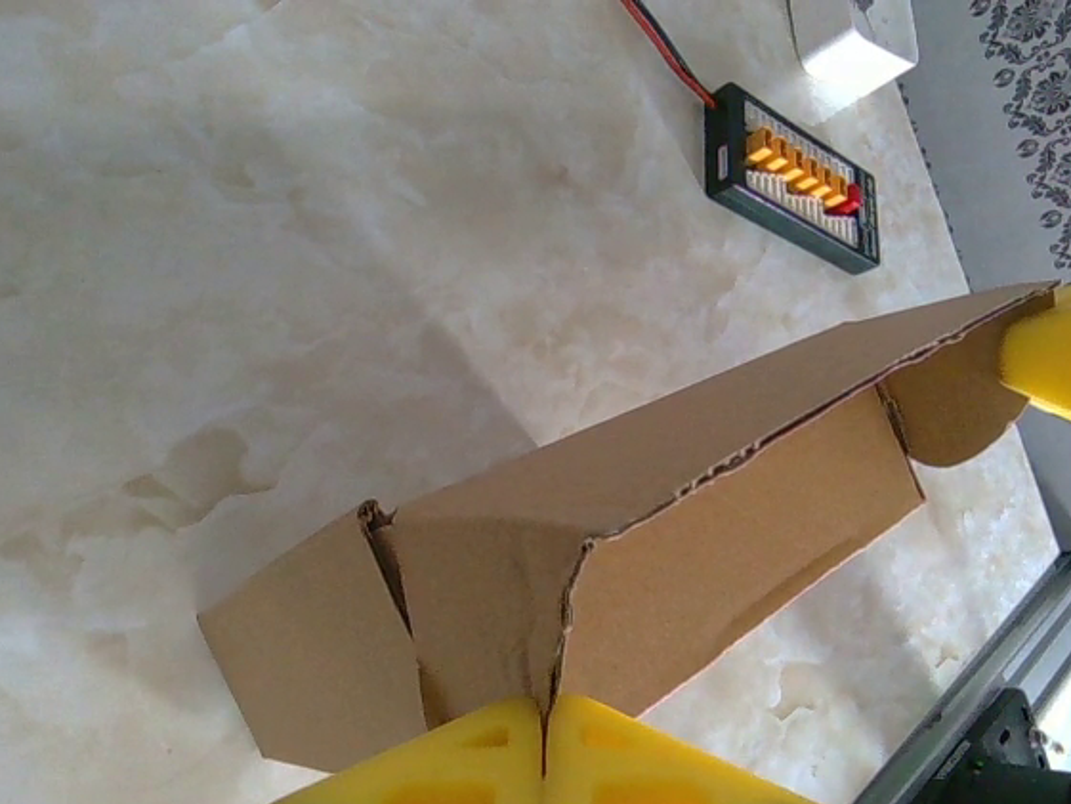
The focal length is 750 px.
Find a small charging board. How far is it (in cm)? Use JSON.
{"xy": [772, 172], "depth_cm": 43.3}
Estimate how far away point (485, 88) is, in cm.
34.2
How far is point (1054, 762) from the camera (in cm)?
53.2
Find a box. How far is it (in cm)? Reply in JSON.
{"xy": [449, 631], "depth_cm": 11.2}
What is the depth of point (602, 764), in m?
0.073
